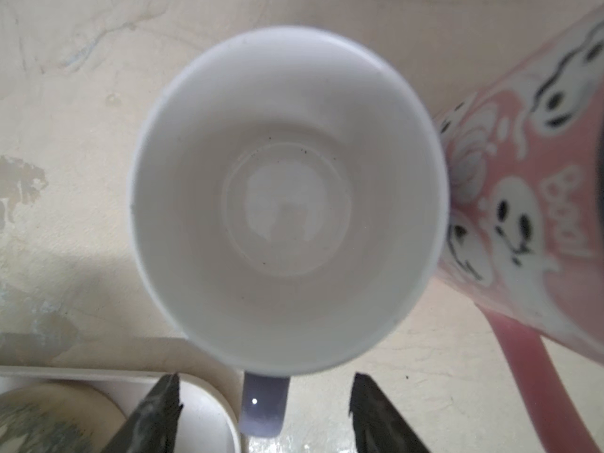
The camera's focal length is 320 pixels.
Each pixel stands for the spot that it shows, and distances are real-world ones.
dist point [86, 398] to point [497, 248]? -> 19.1 cm.
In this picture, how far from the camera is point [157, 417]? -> 7.6 cm.
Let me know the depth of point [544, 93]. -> 7.1 cm.
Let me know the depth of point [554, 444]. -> 11.2 cm.
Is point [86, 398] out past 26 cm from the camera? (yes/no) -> No.
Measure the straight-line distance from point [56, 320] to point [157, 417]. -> 14.0 cm.
